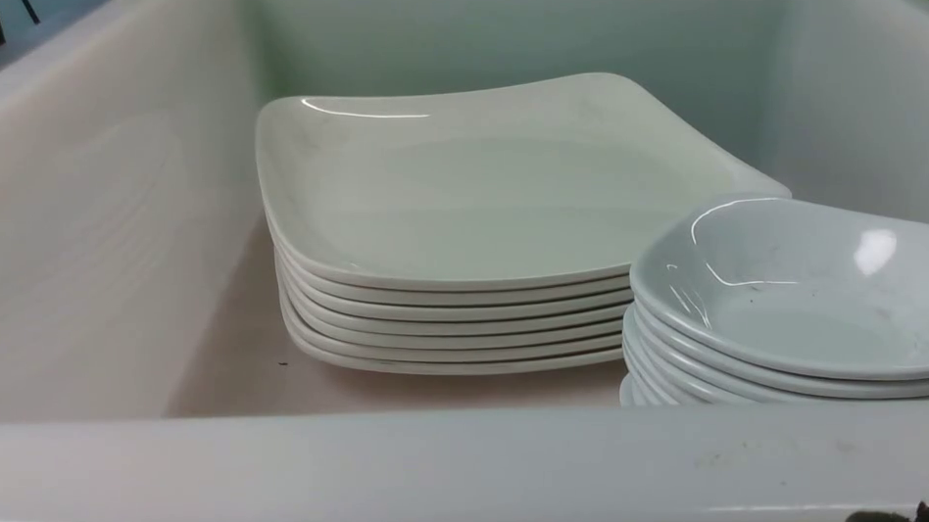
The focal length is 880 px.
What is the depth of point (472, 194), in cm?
44.9
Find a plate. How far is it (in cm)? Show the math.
Location: (494, 189)
Opposite edges: (265, 204), (749, 165)
Apparent size = sqrt((749 - 265)^2 + (204 - 165)^2) = 486 px
Actual size: about 23.5 cm
Distance = focal length * actual size / apparent size = 880 * 23.5 / 486 = 42.6 cm
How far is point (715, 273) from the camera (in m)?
0.35
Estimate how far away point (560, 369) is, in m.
0.40
